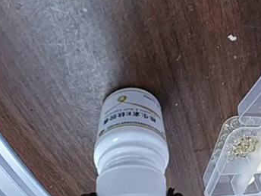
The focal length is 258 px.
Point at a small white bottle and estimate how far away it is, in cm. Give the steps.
Location: (131, 137)
Edge pixels: (93, 156), (169, 156)
Span in pixels = 169 - 93 = 76 px
Physical span: about 3.2 cm
Depth = focal length * physical span / span in pixels = 258 * 3.2 / 76 = 10.9 cm
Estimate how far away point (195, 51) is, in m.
0.13
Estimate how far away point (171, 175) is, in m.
0.17
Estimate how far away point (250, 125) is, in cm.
13.3
